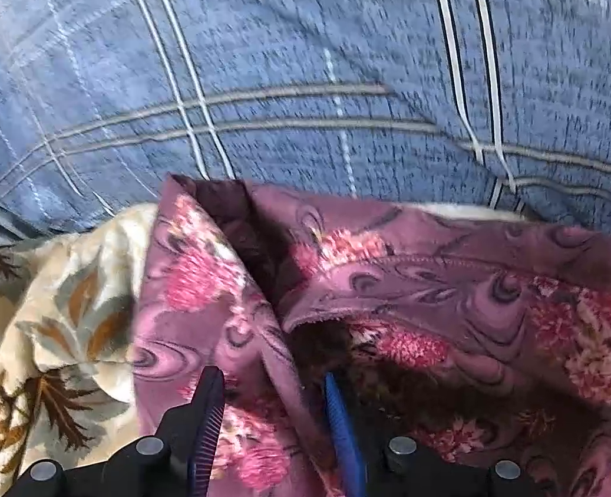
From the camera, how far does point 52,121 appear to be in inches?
8.03

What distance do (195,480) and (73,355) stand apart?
0.201m

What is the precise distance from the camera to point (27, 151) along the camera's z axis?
23.2 cm

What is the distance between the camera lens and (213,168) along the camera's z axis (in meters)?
0.196

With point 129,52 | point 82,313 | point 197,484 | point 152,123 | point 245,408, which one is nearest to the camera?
point 197,484

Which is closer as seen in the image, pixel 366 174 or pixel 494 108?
pixel 494 108

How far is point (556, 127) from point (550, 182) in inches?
1.01

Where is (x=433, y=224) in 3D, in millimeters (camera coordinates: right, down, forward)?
(51, -10, 138)

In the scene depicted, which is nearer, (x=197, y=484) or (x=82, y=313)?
(x=197, y=484)

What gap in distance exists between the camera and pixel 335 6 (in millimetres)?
118

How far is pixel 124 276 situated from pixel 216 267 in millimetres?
130

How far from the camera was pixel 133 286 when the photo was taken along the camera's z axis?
0.223 m

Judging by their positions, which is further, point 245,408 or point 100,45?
point 100,45

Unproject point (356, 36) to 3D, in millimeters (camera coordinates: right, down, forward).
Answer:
(22, -83, 124)

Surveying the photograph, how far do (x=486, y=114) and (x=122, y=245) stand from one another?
0.243 m

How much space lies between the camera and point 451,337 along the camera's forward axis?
0.125 m

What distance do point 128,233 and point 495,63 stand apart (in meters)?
0.247

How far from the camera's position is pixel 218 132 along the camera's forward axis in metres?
0.178

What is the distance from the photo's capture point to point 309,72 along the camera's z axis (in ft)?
0.466

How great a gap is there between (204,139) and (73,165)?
0.422 feet

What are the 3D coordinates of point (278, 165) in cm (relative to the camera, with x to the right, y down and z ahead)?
(-1.3, -4.2, 18.1)

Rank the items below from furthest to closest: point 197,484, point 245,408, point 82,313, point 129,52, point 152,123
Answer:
1. point 82,313
2. point 152,123
3. point 129,52
4. point 245,408
5. point 197,484

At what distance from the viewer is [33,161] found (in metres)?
0.240
